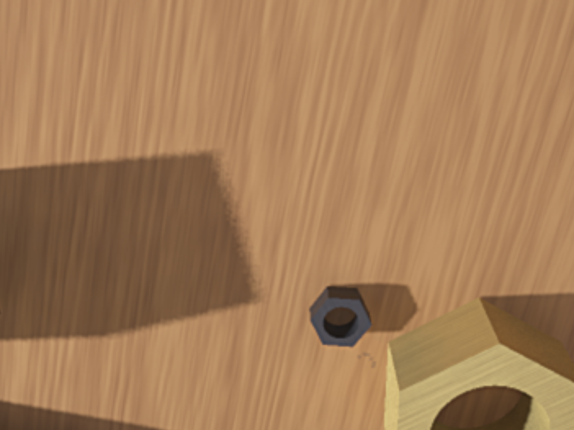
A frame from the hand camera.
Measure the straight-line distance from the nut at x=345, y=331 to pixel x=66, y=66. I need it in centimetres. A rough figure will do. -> Around 7 centimeters, point to point.
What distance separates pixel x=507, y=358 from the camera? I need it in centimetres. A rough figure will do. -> About 15 centimeters.
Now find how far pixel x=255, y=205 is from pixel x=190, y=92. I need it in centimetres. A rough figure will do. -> About 2 centimeters, straight-line.
